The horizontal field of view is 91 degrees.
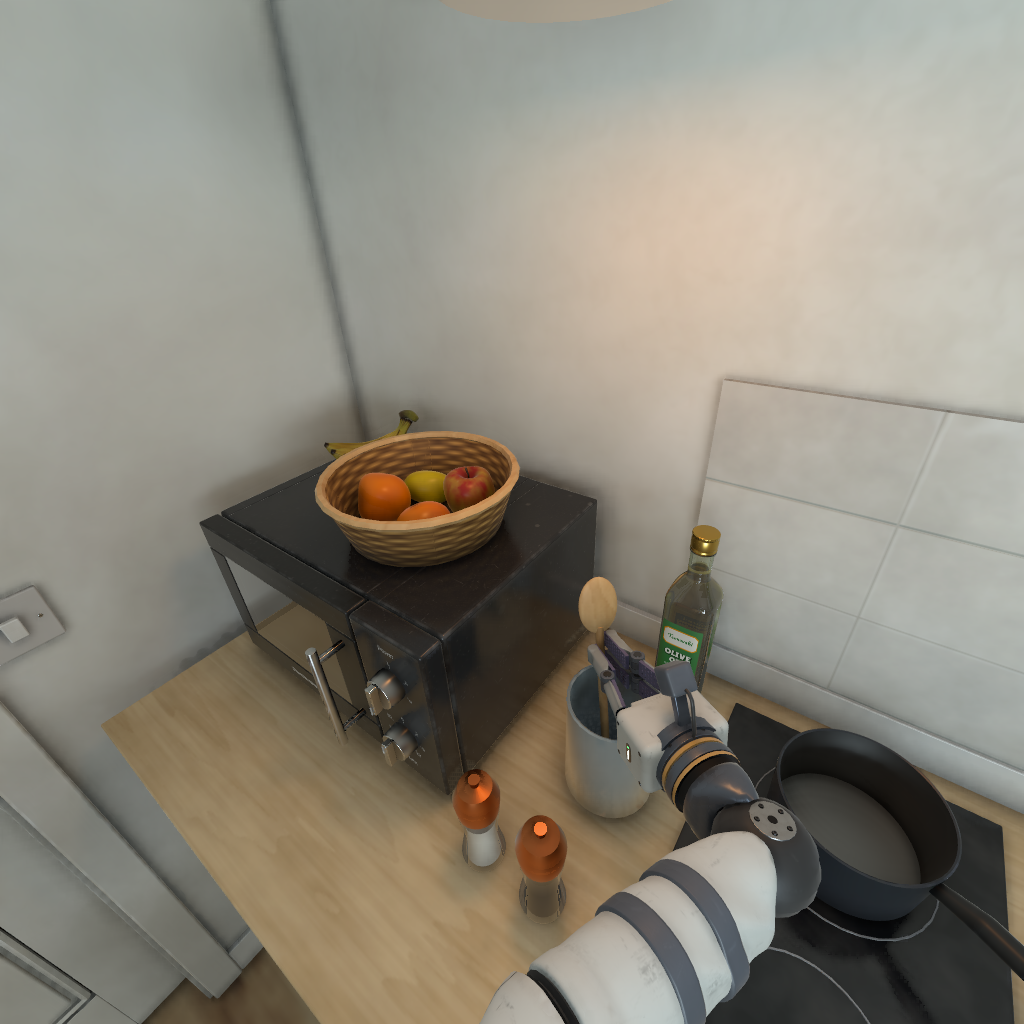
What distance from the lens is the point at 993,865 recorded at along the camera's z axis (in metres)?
0.54

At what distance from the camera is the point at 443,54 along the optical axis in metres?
0.60

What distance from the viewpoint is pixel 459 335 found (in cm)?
77.8

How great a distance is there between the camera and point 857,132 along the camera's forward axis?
41.9 cm

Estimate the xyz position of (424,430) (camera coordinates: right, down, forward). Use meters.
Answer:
(-0.162, -0.151, 0.932)

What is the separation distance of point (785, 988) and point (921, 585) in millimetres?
411

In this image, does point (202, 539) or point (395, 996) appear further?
point (202, 539)

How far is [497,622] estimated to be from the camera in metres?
0.58

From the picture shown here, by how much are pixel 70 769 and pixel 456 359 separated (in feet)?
2.88

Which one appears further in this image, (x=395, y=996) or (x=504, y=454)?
(x=504, y=454)

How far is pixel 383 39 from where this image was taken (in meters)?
0.63

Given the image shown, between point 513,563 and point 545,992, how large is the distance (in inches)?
15.50

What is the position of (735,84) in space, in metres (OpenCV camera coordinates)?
(0.200, -0.383, 0.452)

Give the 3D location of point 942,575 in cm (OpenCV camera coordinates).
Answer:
(44.7, 6.6, 52.4)

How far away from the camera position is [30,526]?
0.66 meters

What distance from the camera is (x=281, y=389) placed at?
0.88m

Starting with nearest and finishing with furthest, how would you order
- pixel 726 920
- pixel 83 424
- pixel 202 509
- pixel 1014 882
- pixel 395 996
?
pixel 726 920 → pixel 395 996 → pixel 1014 882 → pixel 83 424 → pixel 202 509

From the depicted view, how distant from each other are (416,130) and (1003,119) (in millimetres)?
606

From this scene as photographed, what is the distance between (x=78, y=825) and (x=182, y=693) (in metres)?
0.28

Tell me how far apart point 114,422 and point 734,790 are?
0.85 metres

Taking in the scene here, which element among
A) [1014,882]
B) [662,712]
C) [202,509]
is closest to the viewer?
[662,712]

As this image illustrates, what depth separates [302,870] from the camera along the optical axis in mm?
567

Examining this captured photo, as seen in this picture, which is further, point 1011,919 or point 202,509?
point 202,509
